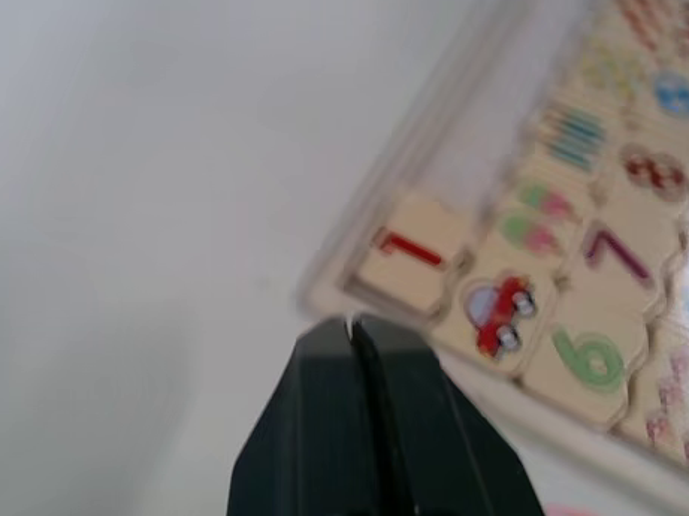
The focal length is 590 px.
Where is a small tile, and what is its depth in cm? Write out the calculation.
Location: (589, 349)
Endpoints: (541, 337), (628, 376)
Apparent size = √((628 - 541)² + (376 - 337)²) = 95 px
Real size ≈ 2.5 cm
Depth = focal length · real size / apparent size = 590 · 2.5 / 95 = 15.5 cm
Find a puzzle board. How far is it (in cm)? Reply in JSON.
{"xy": [562, 214], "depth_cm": 17.7}
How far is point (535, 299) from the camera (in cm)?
16.5
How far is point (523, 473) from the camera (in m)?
0.065
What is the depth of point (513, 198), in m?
0.180
